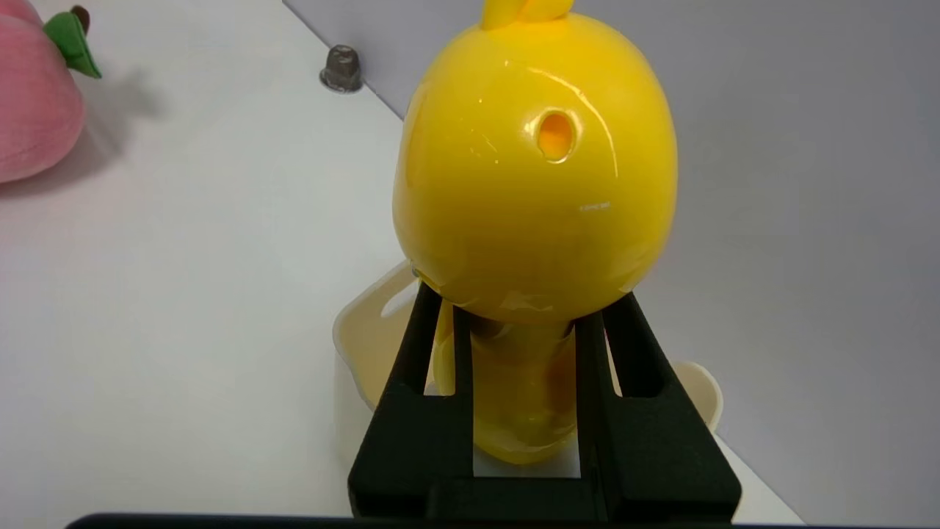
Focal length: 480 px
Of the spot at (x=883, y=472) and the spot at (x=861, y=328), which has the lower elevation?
the spot at (x=883, y=472)
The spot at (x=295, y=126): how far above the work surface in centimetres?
approx. 0.0 cm
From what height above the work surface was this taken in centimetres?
approx. 26.3 cm
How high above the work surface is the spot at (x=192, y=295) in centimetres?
approx. 0.0 cm
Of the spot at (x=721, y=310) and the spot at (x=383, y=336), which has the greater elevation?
the spot at (x=383, y=336)
